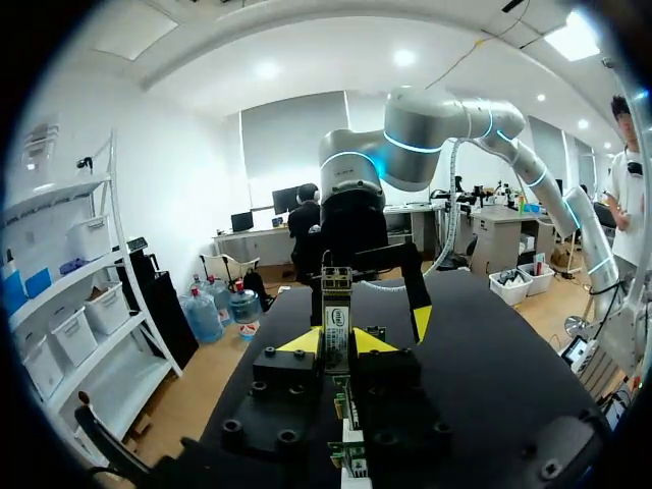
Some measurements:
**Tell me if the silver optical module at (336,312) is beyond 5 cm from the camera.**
Yep.

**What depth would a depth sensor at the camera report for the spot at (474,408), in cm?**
Around 21.3 cm.

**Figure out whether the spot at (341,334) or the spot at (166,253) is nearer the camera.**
The spot at (341,334).

